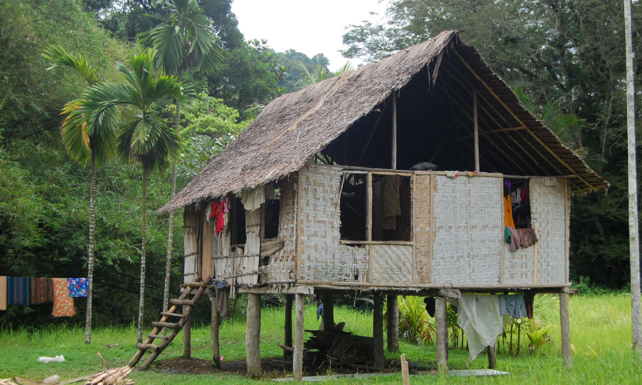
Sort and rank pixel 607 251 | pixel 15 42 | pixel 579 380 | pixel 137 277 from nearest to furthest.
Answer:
pixel 579 380 → pixel 15 42 → pixel 137 277 → pixel 607 251

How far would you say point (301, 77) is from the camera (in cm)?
2923

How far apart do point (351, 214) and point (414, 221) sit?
3.39 metres

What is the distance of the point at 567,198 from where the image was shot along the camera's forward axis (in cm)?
1070

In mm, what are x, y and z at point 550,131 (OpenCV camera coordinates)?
(3729, -991, 10047)

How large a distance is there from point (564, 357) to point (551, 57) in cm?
1563

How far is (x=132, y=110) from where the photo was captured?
1727 centimetres

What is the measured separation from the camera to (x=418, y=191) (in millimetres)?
9586

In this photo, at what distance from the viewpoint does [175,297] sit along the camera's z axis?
59.9 feet

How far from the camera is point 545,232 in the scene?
1032 centimetres

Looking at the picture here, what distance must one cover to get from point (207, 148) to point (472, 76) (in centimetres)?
1030

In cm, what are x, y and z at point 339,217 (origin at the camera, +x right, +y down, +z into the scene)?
(27, 37, 916)

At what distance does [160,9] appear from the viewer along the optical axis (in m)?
26.7

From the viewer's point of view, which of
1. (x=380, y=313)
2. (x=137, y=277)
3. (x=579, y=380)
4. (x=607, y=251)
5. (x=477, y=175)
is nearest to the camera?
(x=579, y=380)

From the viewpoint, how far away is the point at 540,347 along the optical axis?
1360cm

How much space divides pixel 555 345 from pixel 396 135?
5991mm

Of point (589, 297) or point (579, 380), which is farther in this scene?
point (589, 297)

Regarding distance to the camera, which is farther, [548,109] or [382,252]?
[548,109]

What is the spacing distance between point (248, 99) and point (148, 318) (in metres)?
11.8

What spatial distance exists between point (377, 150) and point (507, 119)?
3385 mm

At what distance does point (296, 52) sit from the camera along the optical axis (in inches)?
1609

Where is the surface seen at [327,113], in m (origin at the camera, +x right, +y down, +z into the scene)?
(0.12, -1.36, 10.67)

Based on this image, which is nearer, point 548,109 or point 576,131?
point 548,109
